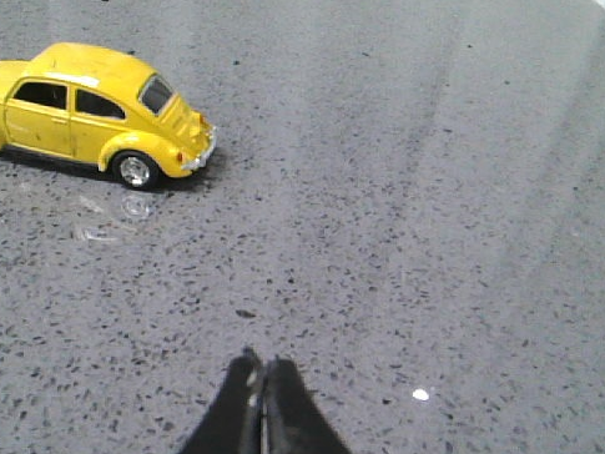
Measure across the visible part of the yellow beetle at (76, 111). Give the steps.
Real size ≈ 4.7 cm
Opposite edges: (66, 160), (90, 45)
Apparent size = √((90 - 66)² + (160 - 45)²) = 117 px
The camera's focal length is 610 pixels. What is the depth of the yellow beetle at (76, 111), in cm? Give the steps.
Distance from the camera = focal length × real size / apparent size = 610 × 4.7 / 117 = 24.5 cm
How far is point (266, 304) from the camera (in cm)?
19.9
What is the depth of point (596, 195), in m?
0.29
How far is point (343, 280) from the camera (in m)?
0.21
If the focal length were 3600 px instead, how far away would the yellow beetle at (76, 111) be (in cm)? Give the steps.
Distance from the camera = focal length × real size / apparent size = 3600 × 4.7 / 117 = 144.6 cm
